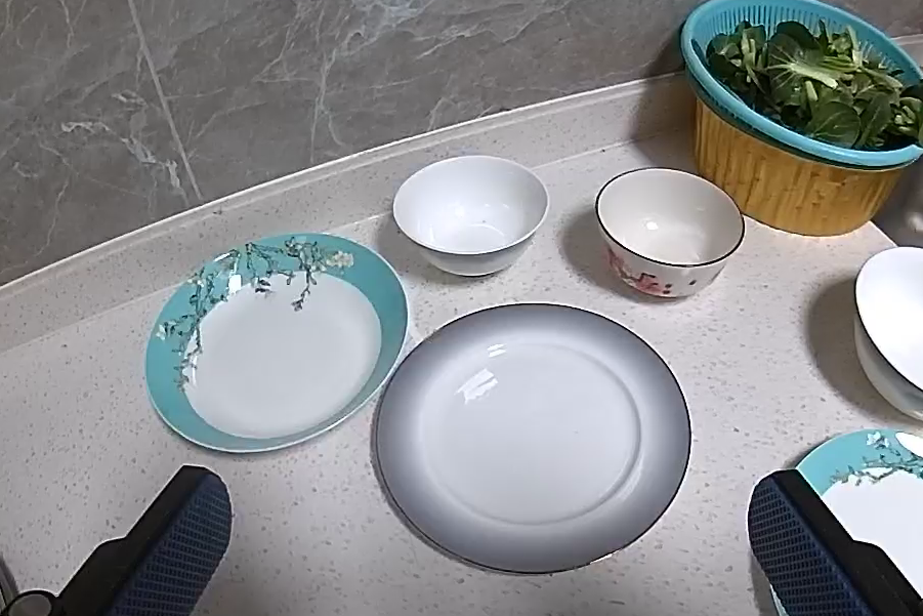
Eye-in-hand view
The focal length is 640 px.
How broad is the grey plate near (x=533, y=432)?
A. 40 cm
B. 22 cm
B.
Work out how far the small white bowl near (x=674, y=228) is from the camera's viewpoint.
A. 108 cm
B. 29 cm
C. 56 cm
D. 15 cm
C.
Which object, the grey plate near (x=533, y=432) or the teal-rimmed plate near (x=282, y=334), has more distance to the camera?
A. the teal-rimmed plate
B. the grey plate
A.
